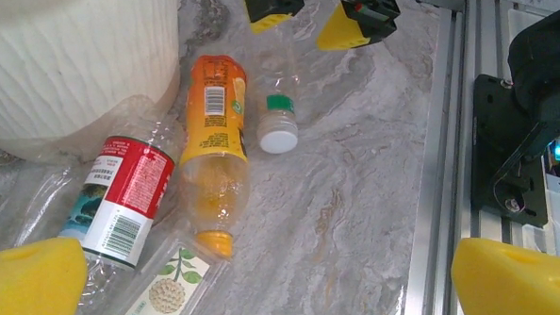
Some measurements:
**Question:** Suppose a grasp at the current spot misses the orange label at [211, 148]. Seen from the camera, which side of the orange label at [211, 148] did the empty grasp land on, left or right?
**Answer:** right

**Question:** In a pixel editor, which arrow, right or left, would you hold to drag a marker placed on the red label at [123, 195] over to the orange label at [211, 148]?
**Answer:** right

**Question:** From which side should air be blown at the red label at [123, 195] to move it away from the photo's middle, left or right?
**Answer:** right

